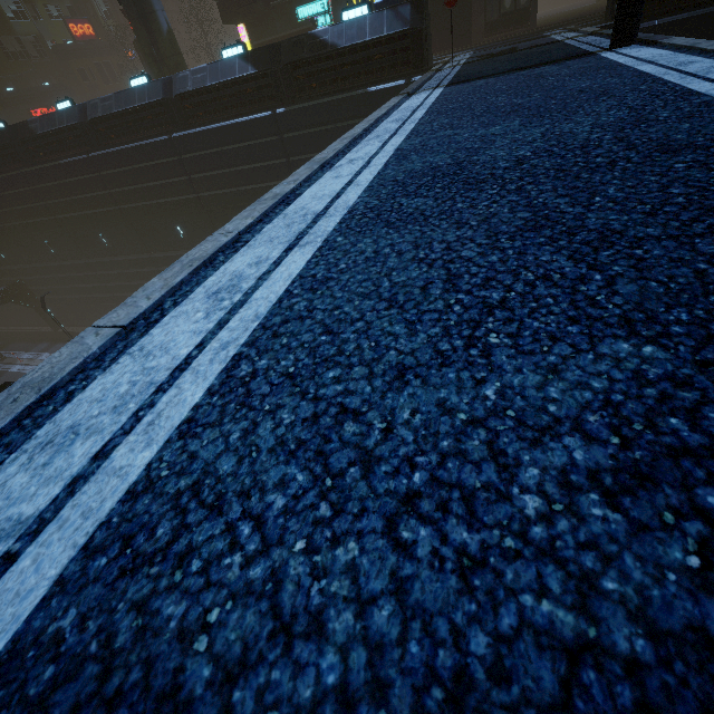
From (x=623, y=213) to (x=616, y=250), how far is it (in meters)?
0.41

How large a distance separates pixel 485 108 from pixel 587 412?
523cm

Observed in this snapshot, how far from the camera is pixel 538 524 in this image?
80 centimetres

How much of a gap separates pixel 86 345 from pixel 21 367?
119 feet

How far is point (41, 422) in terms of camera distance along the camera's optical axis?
5.03 ft

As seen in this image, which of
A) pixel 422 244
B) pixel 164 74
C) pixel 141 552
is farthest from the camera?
pixel 164 74

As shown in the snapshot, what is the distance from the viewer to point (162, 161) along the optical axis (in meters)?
18.7

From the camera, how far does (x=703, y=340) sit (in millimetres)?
1100

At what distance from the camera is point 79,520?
3.51 ft

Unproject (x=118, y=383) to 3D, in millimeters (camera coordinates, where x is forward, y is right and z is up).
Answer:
(1587, -1059, -117)

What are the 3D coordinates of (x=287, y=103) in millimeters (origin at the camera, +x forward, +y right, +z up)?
(15617, -3050, 11103)

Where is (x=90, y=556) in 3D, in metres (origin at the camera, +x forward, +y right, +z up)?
(0.97, -0.73, -0.54)

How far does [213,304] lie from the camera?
1993mm

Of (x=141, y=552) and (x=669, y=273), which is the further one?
(x=669, y=273)

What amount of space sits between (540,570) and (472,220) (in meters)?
1.90

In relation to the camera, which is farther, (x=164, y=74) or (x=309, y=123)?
(x=164, y=74)

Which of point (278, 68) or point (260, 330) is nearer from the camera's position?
point (260, 330)

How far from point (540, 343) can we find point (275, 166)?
19.0 m

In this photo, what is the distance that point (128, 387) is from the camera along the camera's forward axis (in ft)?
5.07

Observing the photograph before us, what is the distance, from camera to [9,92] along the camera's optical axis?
36312mm

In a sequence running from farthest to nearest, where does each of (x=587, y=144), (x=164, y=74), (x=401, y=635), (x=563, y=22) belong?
(x=164, y=74) > (x=563, y=22) > (x=587, y=144) > (x=401, y=635)

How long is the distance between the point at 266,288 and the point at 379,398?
3.71ft

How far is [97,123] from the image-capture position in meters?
19.0
